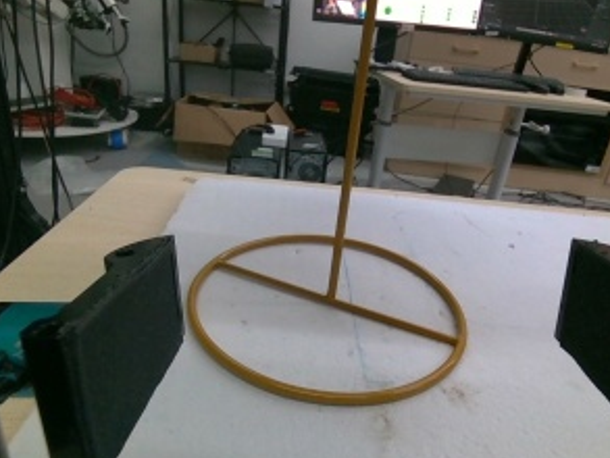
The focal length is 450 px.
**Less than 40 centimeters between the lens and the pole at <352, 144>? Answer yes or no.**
yes

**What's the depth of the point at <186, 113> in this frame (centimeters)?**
~257.1 centimeters

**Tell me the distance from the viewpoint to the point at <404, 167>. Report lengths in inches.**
~108.2 inches

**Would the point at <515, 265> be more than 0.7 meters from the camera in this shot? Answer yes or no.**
no

